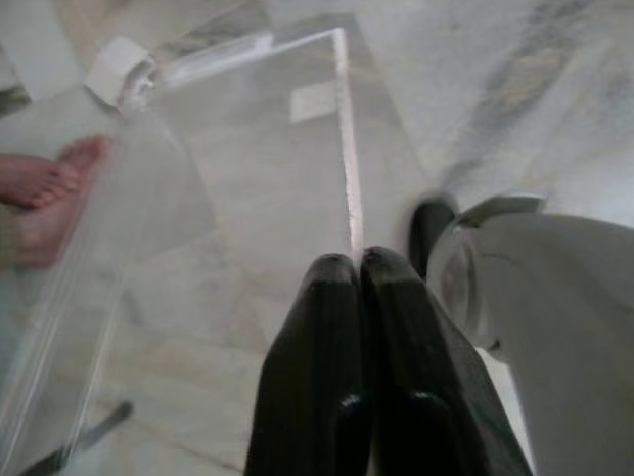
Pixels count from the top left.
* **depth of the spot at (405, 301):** 7.0 centimeters
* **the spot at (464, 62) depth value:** 61.4 centimeters
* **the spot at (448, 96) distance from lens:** 61.8 centimeters
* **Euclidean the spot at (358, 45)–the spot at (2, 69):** 67.5 centimeters
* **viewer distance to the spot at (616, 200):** 58.4 centimeters
